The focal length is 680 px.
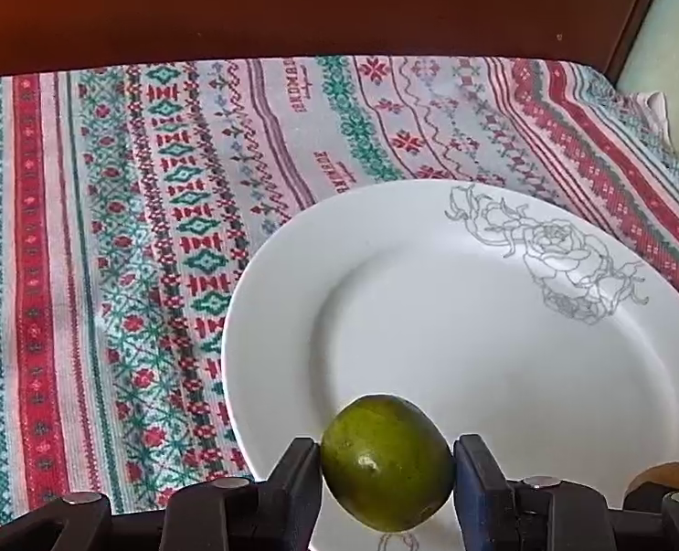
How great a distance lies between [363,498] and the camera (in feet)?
0.45

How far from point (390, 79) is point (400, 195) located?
0.11 meters

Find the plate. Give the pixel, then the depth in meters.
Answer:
(483,317), 0.268 meters

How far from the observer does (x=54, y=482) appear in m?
0.19

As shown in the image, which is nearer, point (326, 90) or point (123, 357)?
point (123, 357)

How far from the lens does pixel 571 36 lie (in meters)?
0.41

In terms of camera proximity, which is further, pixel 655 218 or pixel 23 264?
pixel 655 218

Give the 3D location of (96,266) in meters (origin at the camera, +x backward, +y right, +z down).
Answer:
(-0.253, -0.094, -0.004)

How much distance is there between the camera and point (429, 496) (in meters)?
0.14

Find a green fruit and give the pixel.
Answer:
[387,463]

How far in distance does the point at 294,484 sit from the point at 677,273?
26.1cm

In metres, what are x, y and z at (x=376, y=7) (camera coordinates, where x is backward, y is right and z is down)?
(-0.365, 0.019, -0.151)

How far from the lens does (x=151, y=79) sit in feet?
1.07

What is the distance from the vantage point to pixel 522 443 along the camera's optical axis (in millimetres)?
228

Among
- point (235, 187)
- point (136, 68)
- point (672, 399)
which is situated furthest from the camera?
point (136, 68)

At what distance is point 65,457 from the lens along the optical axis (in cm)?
19.9

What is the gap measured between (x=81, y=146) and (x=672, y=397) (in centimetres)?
28.3

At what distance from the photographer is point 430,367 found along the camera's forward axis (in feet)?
0.81

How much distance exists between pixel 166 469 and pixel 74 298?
78 mm
